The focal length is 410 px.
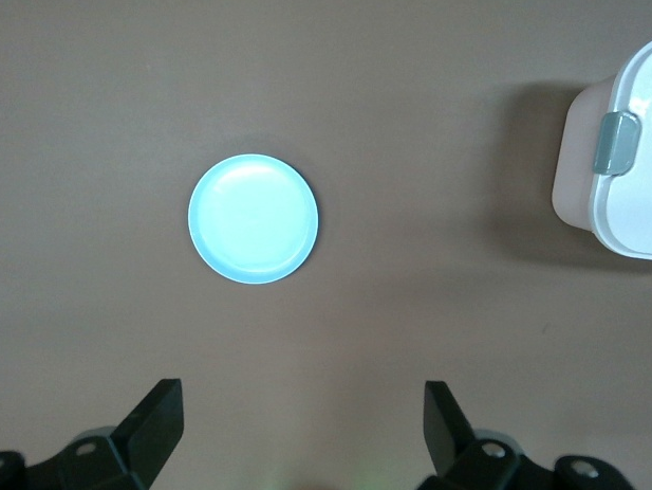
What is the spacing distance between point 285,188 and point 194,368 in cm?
31.7

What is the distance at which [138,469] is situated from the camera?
0.119 metres

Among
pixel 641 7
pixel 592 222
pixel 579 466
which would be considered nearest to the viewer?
pixel 579 466

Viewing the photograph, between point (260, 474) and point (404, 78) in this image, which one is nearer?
point (404, 78)

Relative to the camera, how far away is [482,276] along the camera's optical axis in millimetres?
613

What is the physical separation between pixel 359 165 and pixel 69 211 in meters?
0.432

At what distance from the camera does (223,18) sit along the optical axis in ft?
1.829

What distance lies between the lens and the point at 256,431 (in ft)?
2.159

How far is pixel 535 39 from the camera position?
0.557 m

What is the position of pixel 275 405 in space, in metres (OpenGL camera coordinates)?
(-0.081, -0.257, -0.650)

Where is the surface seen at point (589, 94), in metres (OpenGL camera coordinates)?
(0.334, 0.190, -0.514)

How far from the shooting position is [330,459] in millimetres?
665

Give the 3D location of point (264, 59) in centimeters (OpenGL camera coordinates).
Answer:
(-8.4, 25.5, -56.6)

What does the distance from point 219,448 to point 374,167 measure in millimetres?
511

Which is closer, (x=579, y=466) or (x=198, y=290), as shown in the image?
(x=579, y=466)

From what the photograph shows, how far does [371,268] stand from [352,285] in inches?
1.51

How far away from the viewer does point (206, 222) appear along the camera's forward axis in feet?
1.967

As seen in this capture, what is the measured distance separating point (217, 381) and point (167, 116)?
405 mm

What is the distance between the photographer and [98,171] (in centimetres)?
59.3

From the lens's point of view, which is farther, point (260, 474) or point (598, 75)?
point (260, 474)

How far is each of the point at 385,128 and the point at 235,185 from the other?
0.229m

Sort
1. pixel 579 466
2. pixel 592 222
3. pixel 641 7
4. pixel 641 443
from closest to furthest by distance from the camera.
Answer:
1. pixel 579 466
2. pixel 592 222
3. pixel 641 7
4. pixel 641 443

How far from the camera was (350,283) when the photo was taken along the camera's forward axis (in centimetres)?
61.7
